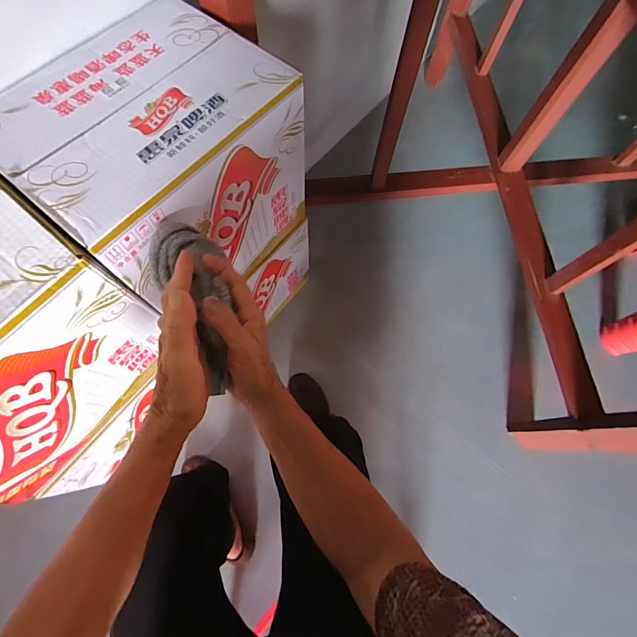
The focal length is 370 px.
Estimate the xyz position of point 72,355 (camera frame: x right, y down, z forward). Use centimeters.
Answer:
(-26.4, 3.8, 39.8)

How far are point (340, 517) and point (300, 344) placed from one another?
695 millimetres

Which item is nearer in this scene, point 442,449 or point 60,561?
point 60,561

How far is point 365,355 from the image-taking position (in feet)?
3.039

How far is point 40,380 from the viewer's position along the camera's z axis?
15.05 inches

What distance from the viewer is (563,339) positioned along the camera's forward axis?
2.204 ft

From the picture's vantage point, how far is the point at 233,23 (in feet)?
1.429

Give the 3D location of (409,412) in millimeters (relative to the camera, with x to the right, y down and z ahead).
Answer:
(207, 209, 853)

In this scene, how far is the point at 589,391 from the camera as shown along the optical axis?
64.2cm

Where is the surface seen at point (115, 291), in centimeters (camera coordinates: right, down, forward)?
(-21.4, -3.0, 38.5)

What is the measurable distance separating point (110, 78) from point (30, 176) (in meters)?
0.146

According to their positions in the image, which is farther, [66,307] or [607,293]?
[607,293]

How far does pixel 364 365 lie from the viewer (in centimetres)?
93.0

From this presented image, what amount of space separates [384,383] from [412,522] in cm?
28.6

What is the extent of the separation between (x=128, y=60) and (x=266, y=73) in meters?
0.160

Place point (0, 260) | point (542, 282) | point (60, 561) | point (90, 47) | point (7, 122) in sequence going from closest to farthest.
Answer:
point (60, 561) < point (0, 260) < point (7, 122) < point (90, 47) < point (542, 282)

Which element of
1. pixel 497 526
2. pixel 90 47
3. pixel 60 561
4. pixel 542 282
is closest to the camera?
pixel 60 561

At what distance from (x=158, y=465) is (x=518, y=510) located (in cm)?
82.5

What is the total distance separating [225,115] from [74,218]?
180 mm

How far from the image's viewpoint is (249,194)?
475mm

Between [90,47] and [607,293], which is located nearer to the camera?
[90,47]

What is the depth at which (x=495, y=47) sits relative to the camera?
0.805 meters

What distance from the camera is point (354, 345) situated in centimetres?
94.9
